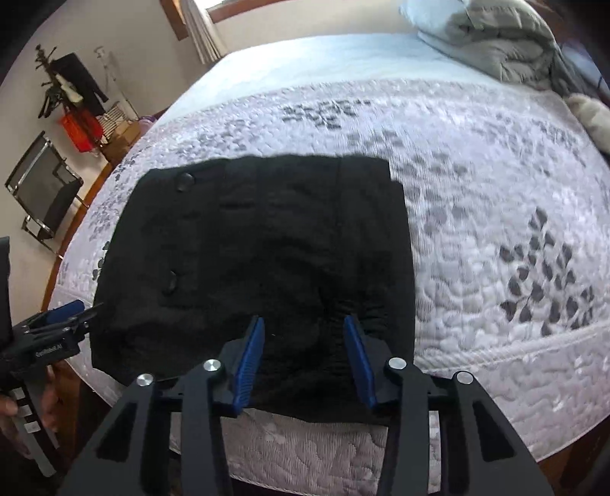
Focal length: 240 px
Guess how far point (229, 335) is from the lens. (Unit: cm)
13.9 cm

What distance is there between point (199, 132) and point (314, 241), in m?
0.484 m

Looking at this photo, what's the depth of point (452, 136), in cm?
27.7 cm

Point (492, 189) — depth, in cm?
21.3 cm

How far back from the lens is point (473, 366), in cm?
15.2 cm

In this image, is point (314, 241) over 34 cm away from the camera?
no

